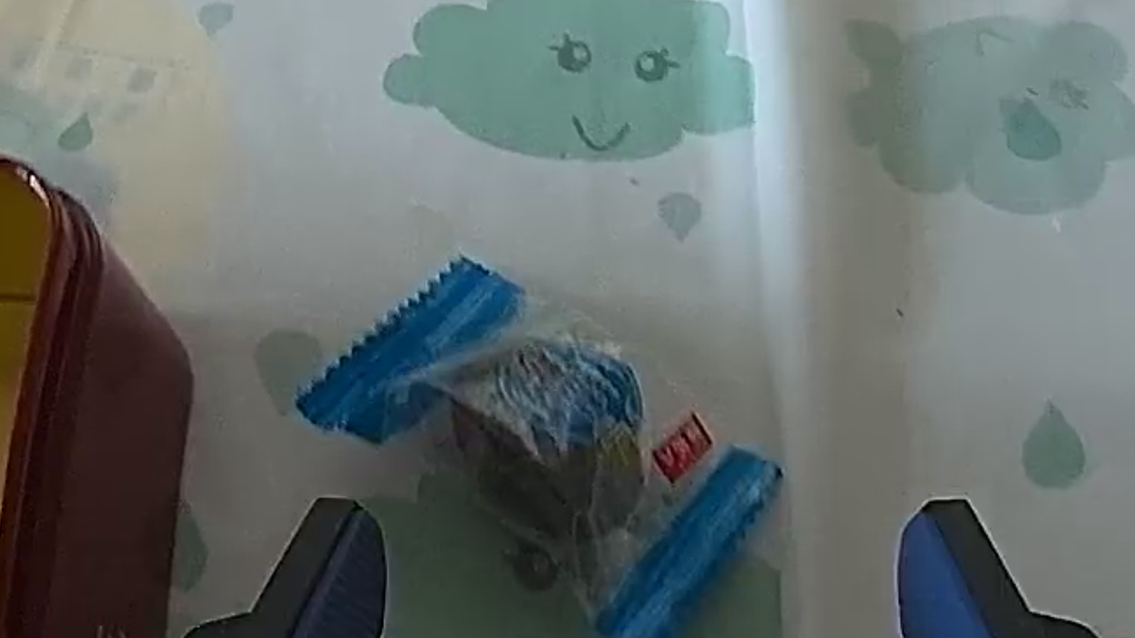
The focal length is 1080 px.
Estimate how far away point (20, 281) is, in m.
0.156
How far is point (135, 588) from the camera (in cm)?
13.4
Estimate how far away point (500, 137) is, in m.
0.191
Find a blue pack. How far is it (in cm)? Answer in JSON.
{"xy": [640, 507], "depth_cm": 15.0}
